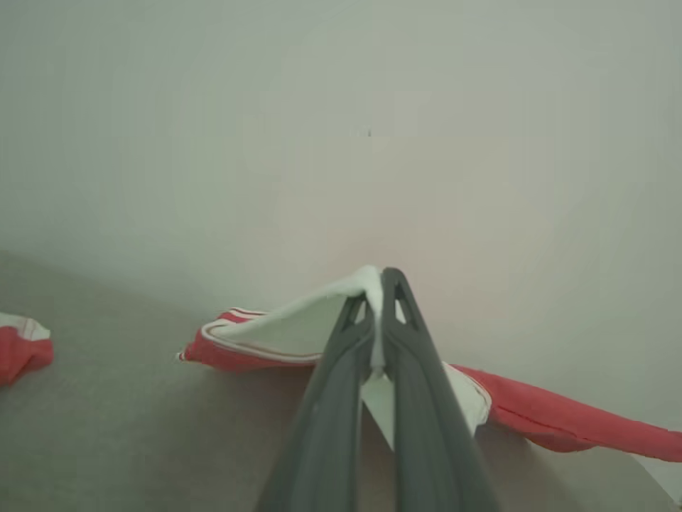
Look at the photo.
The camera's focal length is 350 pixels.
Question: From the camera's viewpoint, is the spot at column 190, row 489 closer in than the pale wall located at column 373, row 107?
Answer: Yes.

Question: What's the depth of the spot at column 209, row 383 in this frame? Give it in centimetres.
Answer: Looks like 29.6 cm.

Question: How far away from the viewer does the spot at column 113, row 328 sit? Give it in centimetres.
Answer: Looks like 31.1 cm.

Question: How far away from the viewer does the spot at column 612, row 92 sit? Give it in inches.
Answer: Roughly 18.6 in.

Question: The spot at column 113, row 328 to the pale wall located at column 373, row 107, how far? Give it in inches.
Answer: The distance is about 15.1 in.

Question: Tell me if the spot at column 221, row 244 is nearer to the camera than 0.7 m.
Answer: Yes.

